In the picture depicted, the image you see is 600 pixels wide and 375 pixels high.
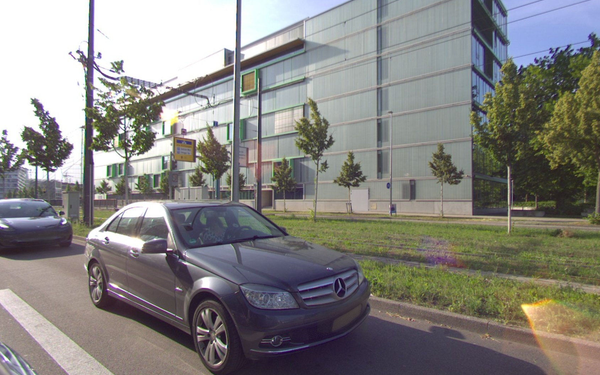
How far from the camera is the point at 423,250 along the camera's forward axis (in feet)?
31.9

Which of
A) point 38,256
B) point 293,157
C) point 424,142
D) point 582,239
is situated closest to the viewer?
point 38,256

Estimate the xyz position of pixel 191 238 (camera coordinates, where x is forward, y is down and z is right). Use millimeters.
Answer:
(5584, 776, -1709)

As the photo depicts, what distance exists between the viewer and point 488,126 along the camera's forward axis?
46.2 feet

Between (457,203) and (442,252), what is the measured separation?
28928mm

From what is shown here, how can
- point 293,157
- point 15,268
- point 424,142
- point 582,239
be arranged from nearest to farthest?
point 15,268
point 582,239
point 424,142
point 293,157

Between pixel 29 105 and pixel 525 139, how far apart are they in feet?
78.4

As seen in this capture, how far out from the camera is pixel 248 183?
57.4 meters

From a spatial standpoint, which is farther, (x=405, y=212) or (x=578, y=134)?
(x=405, y=212)

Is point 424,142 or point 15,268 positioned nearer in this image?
point 15,268

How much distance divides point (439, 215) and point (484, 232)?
22.4 meters

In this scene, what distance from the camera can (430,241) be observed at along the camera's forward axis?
11.6m

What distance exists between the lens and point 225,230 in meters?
5.37

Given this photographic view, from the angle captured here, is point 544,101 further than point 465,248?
Yes

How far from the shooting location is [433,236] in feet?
43.7

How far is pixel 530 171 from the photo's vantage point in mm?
32973

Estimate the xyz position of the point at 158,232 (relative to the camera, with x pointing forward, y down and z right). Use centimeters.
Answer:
(458, 56, -181)

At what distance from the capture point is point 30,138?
19.1 m

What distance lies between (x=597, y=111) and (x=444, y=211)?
16.3 meters

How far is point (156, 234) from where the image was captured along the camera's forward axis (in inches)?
178

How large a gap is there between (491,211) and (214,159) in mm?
31053

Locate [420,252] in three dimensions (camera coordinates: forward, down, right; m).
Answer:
(8.87, 1.59, 3.02)

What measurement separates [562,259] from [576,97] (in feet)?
74.7
